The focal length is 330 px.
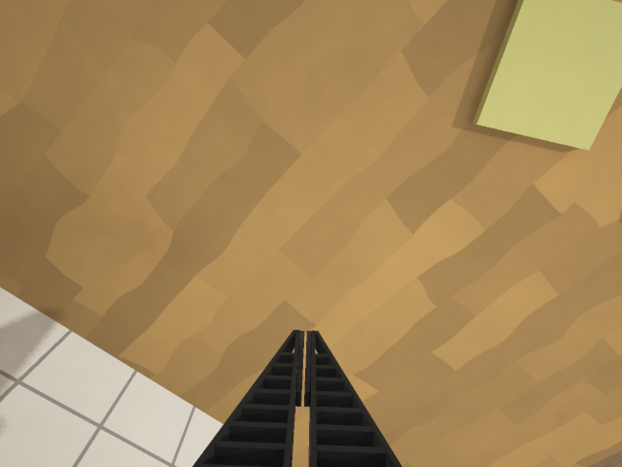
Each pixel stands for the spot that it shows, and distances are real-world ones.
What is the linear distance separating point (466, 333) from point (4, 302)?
290 mm

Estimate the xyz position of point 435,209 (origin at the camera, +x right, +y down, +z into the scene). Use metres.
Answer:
(0.070, -0.013, 0.187)

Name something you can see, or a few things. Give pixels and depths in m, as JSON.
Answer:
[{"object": "tile", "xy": [556, 71], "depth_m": 0.156}]

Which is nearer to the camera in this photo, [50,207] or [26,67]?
[26,67]

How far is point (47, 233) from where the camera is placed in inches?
7.61

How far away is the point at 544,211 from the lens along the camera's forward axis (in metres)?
0.188

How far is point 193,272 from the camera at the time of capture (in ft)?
0.665

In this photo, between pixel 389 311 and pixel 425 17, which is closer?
pixel 425 17

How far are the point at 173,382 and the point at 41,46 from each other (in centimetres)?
21.1

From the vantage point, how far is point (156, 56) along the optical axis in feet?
0.522

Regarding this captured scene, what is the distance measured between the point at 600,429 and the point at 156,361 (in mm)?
330

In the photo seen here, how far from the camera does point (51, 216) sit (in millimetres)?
189

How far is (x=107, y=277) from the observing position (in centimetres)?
20.4

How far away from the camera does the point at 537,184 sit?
0.597 ft

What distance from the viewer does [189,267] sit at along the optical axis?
0.660ft

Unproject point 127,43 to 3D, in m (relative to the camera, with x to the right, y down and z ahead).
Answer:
(-0.086, -0.089, 0.157)

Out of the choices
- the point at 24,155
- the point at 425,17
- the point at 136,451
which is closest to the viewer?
the point at 425,17

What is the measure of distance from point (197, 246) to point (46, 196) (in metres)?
0.086
